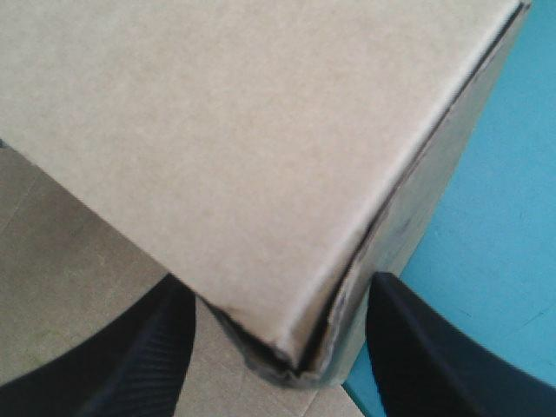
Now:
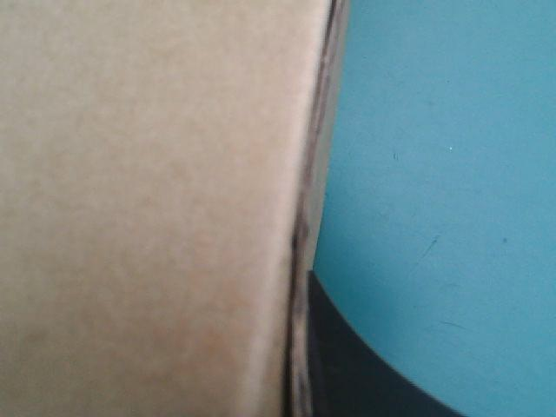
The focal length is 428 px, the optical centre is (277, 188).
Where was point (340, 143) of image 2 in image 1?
[467, 188]
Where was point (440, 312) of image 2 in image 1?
hidden
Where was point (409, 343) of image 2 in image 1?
hidden
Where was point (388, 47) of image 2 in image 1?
[544, 107]
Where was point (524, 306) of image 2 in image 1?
out of view
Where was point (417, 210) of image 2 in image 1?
[531, 277]
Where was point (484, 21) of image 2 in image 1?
out of view
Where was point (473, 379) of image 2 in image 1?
out of view
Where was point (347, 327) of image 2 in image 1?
on the gripper
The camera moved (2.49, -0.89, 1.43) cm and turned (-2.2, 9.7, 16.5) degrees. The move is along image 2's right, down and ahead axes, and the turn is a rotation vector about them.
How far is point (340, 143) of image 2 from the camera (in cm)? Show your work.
Same point in image 1: (467, 188)
Lens distortion: small
With the camera's turn undone = (467, 188) rotated by (2.2, -9.7, -16.5) degrees = (377, 131)
Disparity in x = 377 - 340 = 37 px
Pixels from centre = 377 - 277 = 100 px
Depth = (focal length * move right - pixels from centre * move ahead) / disparity = (428 * 2.49 - 100 * 1.43) / 37 = (1065.72 - 143) / 37 = 922.72 / 37 = 24.9 cm
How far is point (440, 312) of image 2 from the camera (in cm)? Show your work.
Same point in image 1: hidden, so can't triangulate
Depth ~ 23.8 cm
